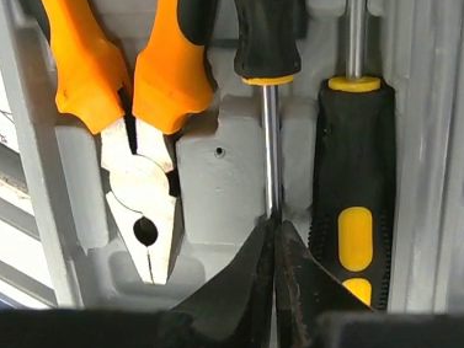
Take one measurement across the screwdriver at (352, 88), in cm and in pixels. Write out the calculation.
True size ≈ 1.9 cm
Endpoints: (322, 86), (393, 91)
Apparent size = √((393 − 322)² + (91 − 86)²) = 71 px
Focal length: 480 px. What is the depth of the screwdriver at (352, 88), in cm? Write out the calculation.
Depth = focal length × true size ÷ apparent size = 480 × 1.9 ÷ 71 = 12.8 cm
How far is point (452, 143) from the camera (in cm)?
12.8
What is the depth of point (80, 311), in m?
0.035
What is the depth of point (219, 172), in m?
0.145
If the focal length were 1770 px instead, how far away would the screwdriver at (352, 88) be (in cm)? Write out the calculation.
Depth = focal length × true size ÷ apparent size = 1770 × 1.9 ÷ 71 = 47.4 cm
